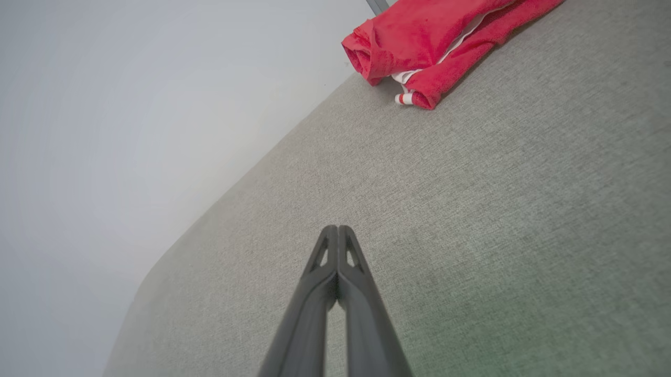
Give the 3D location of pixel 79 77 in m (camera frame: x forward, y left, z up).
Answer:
(0.501, 0.522, 0.229)

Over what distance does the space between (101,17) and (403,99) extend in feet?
1.919

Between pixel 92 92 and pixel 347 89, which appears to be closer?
pixel 347 89

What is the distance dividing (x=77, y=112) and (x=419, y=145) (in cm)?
72.6

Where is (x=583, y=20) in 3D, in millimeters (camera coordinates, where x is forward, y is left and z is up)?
(160, -165, 113)

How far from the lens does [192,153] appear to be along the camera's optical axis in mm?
613

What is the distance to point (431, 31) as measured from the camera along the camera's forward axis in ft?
0.674

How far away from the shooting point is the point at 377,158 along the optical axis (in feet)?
0.707

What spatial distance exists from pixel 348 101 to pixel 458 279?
0.241 metres

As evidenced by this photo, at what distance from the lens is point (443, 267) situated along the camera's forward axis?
0.141 m

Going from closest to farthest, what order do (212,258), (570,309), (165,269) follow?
(570,309) → (212,258) → (165,269)

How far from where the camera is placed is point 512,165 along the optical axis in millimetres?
145

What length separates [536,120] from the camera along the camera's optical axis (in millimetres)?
148

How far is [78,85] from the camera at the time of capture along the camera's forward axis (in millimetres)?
509

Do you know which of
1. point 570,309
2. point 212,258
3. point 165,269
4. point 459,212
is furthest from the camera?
point 165,269

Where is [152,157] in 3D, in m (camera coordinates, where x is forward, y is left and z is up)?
(0.594, 0.426, 0.075)

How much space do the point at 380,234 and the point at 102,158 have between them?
0.693 m

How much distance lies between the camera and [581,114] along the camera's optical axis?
0.134 m

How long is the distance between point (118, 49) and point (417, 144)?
2.002ft

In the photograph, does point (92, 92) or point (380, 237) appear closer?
point (380, 237)

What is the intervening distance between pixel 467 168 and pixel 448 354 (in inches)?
4.07

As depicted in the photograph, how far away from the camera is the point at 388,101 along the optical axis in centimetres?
24.8

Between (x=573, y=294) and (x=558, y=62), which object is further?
(x=558, y=62)
